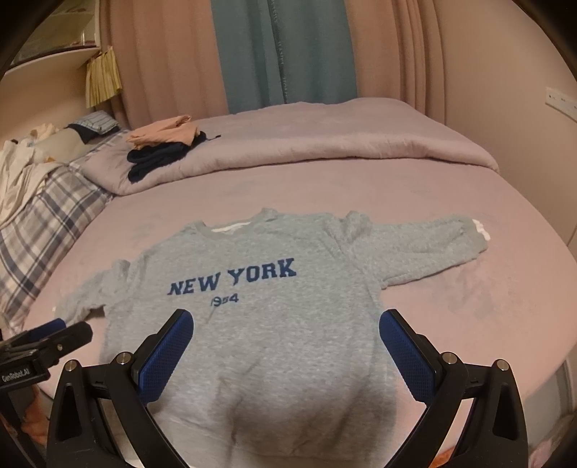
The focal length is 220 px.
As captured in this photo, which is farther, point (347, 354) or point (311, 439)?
point (347, 354)

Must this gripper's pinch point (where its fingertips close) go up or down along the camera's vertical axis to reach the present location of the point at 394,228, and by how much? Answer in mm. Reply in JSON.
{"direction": "up", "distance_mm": 72}

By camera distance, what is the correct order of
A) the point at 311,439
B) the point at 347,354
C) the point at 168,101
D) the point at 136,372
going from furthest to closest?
the point at 168,101, the point at 347,354, the point at 311,439, the point at 136,372

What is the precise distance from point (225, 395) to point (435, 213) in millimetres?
491

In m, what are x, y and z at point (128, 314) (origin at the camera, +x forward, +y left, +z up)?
(0.295, 0.269, -0.113)

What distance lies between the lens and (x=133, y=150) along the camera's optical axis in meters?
0.637

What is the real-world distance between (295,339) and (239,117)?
1200 millimetres

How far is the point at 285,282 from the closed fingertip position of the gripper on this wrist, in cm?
19.2

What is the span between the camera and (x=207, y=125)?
102.7cm

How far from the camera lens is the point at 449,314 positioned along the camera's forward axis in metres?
0.237

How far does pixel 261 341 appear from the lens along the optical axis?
9.98 inches

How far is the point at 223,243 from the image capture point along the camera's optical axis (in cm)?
40.4

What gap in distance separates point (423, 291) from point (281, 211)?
1.040ft

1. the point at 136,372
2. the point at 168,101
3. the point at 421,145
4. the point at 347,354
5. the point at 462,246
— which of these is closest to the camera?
the point at 136,372

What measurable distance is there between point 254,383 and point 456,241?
0.396m

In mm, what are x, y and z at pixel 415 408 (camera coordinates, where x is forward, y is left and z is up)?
(165, -137, -174)

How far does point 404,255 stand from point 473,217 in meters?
0.247

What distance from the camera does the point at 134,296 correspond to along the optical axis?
12.84 inches

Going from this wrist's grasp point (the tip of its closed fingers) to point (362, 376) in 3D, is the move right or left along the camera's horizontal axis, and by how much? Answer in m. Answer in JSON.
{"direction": "right", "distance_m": 0.079}

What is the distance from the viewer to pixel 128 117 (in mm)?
1100

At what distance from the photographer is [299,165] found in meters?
0.636

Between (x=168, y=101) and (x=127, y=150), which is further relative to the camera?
(x=168, y=101)

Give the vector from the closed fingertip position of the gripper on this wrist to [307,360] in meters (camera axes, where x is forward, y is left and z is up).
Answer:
(0.101, -0.020, -0.091)

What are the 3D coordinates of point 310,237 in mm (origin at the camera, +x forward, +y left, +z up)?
(376, -37, 17)

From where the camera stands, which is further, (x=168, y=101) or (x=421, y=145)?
(x=168, y=101)

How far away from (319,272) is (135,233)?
1.629 feet

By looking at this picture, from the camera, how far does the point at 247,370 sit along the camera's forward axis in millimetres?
223
